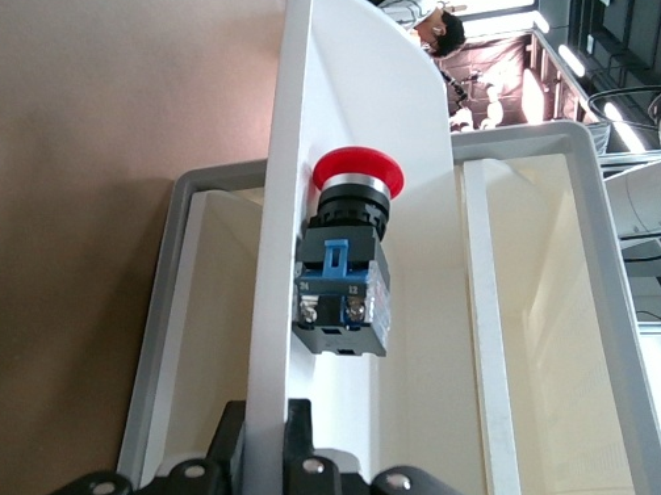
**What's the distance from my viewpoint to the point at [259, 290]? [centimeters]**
roughly 16.1 cm

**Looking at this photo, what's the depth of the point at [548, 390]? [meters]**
roughly 0.435 m

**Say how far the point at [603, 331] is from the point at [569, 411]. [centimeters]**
roughly 13.8 cm

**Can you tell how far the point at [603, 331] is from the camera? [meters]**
roughly 0.279 m

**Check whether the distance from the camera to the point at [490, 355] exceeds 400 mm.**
no

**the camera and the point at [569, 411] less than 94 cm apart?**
yes

